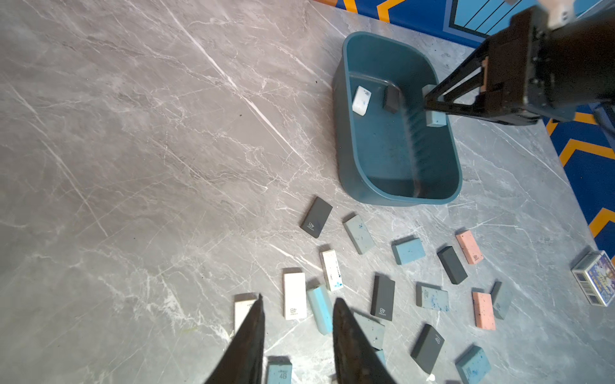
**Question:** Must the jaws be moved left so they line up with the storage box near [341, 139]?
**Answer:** Nope

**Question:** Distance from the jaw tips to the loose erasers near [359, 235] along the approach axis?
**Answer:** 16.5 cm

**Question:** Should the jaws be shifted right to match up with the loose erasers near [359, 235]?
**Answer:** Yep

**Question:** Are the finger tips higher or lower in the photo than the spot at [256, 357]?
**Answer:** Higher

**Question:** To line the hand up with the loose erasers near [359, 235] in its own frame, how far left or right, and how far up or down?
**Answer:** 7.7 cm to the right / 9.2 cm down

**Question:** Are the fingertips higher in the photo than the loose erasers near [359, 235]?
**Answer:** Nope

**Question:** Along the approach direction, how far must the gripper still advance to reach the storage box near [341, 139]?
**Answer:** 22.6 cm

